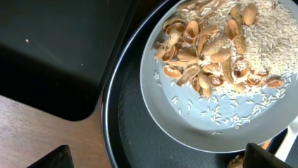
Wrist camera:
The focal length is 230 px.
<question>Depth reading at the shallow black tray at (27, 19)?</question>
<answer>24.5 centimetres</answer>
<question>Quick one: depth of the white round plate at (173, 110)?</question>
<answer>26.8 centimetres</answer>
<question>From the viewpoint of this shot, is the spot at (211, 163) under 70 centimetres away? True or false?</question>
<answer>True</answer>
